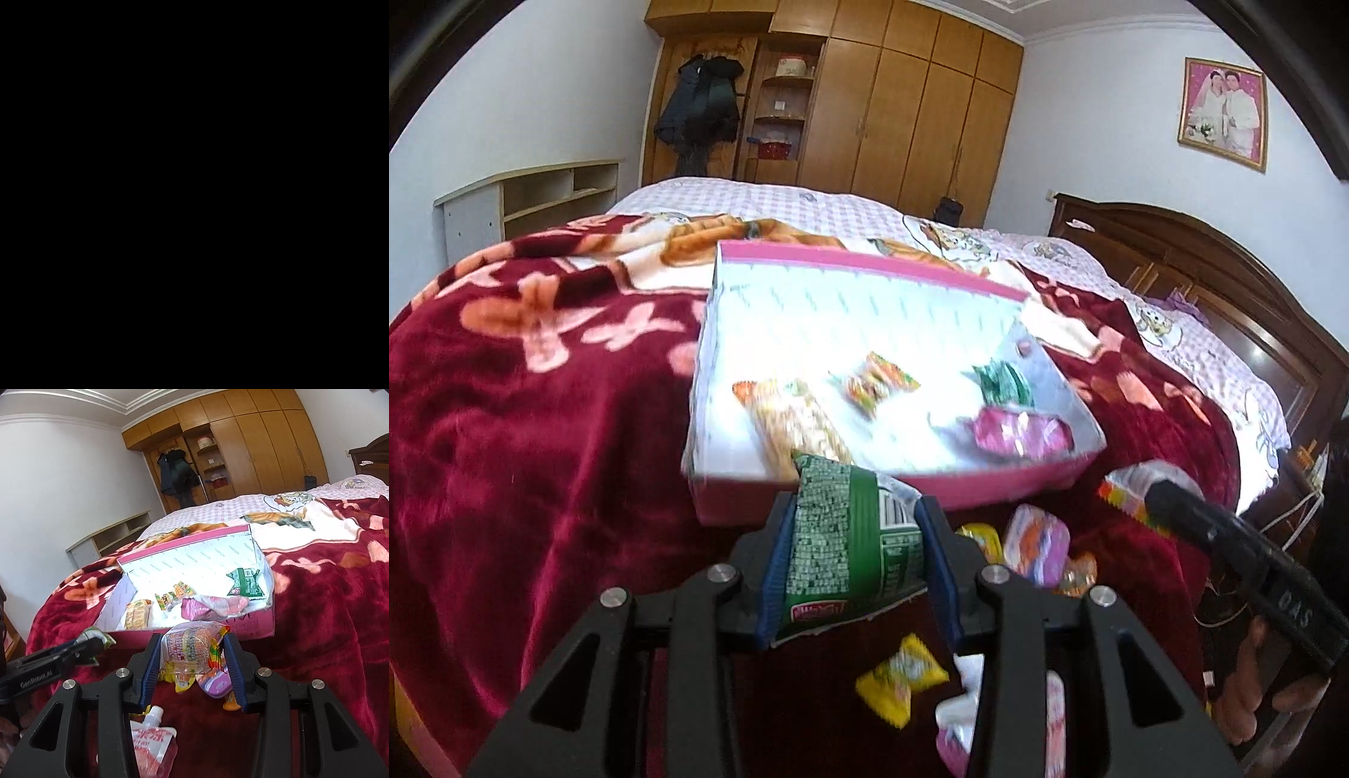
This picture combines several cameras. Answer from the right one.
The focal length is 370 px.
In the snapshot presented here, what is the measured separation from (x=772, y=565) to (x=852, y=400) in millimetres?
176

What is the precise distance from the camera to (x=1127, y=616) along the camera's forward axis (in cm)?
5.3

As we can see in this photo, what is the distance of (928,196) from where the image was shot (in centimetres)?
258.0

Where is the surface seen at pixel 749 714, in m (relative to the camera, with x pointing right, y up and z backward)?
(-0.048, -0.143, -0.122)

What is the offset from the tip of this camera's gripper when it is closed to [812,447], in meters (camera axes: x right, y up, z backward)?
(-0.022, 0.013, -0.075)

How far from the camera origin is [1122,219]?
1353 mm

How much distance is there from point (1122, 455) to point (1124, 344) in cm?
45.1

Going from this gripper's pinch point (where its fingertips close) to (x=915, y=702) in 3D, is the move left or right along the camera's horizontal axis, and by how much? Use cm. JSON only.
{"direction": "right", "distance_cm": 3.1}

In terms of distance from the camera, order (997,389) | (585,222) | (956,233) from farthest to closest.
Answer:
1. (956,233)
2. (585,222)
3. (997,389)

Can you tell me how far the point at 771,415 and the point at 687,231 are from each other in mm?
461

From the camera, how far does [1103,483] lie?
0.15 metres

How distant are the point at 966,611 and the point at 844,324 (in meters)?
0.26

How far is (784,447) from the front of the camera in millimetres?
201

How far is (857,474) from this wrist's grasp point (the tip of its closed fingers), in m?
0.02

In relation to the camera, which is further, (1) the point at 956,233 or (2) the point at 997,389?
(1) the point at 956,233

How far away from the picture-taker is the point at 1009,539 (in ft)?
0.70

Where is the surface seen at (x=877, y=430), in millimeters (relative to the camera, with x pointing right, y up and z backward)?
(17, -15, -256)

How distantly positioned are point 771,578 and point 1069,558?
23.4 cm

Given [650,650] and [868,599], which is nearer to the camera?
[650,650]

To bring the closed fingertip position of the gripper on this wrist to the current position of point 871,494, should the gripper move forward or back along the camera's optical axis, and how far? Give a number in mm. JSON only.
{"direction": "back", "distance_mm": 19}

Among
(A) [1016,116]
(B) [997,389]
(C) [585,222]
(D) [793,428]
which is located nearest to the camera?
(D) [793,428]

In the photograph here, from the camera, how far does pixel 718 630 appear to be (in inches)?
2.46

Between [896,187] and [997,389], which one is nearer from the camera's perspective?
[997,389]

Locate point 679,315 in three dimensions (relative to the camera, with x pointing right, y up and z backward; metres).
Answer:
(-0.161, 0.087, -0.310)

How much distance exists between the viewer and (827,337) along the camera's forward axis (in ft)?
1.01

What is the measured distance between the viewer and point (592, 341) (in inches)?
10.23

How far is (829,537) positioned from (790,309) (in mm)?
218
